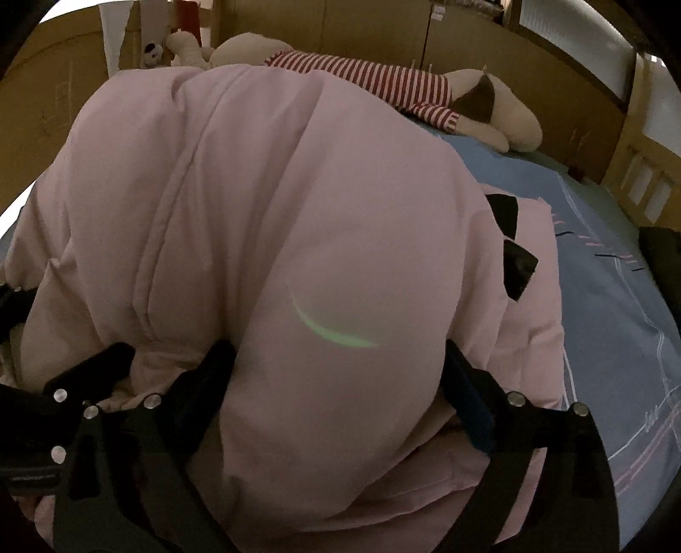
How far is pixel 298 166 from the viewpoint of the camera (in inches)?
3.45

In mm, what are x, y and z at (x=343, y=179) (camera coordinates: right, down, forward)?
(2, -33, 85)

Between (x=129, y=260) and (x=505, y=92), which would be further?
(x=505, y=92)

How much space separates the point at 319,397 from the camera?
0.230 ft

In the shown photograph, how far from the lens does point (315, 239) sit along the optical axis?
81 millimetres

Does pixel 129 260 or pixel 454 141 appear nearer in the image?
pixel 129 260

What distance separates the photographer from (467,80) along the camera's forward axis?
0.498m

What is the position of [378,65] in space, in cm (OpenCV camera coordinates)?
(11.4, -58.2, 54.1)

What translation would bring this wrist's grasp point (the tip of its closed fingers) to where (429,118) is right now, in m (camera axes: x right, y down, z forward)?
(0.231, -0.436, 0.412)

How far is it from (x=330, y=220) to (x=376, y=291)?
26 mm

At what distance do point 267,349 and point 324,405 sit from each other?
24 mm

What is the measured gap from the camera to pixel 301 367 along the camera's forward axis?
7.2cm

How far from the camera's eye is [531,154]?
0.561m

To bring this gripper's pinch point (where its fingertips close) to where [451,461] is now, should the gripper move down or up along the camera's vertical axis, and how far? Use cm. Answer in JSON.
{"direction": "down", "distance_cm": 4.7}

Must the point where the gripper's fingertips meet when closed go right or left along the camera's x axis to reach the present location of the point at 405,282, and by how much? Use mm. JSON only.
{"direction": "right", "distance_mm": 20}

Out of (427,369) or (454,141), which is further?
(454,141)

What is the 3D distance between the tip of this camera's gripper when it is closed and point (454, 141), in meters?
0.541

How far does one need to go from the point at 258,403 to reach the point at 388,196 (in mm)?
80

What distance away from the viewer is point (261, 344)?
7.8 cm

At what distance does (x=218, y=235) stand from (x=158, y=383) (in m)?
0.072

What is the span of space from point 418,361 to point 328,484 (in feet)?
0.166

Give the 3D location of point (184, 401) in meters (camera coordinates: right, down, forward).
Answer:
(-0.049, 0.040, 0.066)

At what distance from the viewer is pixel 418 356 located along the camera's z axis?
0.078 meters

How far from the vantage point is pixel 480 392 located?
0.071 m
